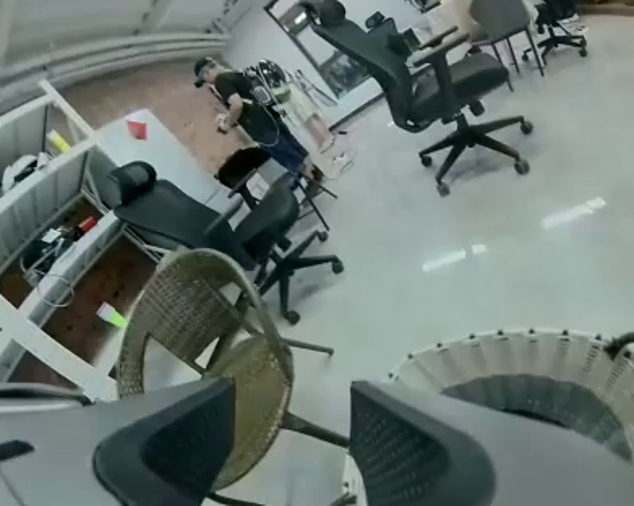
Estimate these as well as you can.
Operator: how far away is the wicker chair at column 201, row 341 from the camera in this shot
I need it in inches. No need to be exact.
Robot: 27
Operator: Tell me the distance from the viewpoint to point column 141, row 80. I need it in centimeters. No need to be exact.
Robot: 212
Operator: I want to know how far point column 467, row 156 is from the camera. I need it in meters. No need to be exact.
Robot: 1.26
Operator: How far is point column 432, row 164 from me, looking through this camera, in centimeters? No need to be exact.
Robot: 145
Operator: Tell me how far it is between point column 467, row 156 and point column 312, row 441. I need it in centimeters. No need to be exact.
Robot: 158
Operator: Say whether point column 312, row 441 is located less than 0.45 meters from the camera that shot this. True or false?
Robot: False.
